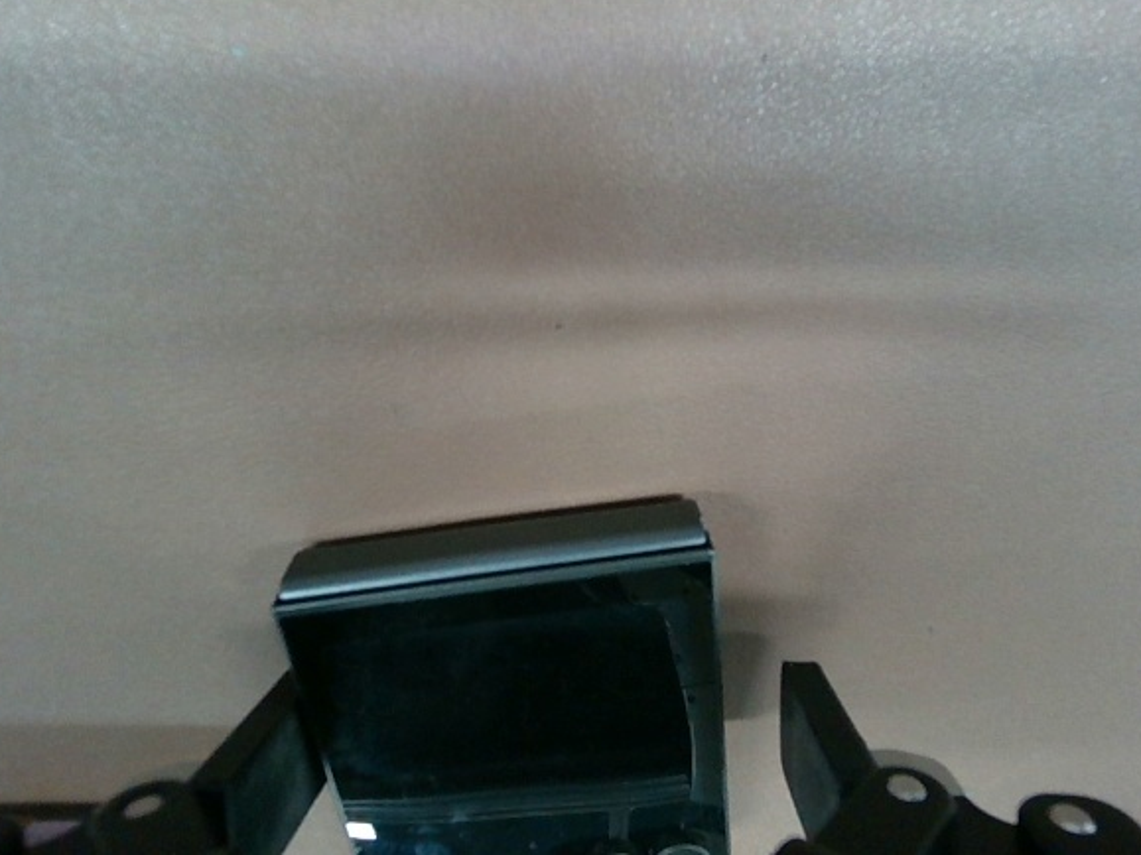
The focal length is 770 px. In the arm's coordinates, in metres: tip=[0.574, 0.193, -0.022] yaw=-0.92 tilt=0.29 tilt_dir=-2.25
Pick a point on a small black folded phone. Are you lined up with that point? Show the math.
Small black folded phone: pixel (505, 688)
Spot straight below the gripper: (559, 679)
Error right in the image ≈ -0.008 m
Error up in the image ≈ 0.022 m
Image right, in the arm's axes = (cos(yaw), sin(yaw)) = (cos(-0.92), sin(-0.92)) = (0.606, -0.796)
Image up, in the arm's axes = (-sin(yaw), cos(yaw)) = (0.796, 0.606)
Move = error right · image right + error up · image up = -0.008 · (0.606, -0.796) + 0.022 · (0.796, 0.606) = (0.013, 0.020) m
Target = tip + move = (0.574, 0.193) + (0.013, 0.020) = (0.587, 0.213) m
Length of the move = √(0.013² + 0.020²) = 0.024 m
Lined up (within 0.02 m)? 0.024 ≥ 0.02, so no
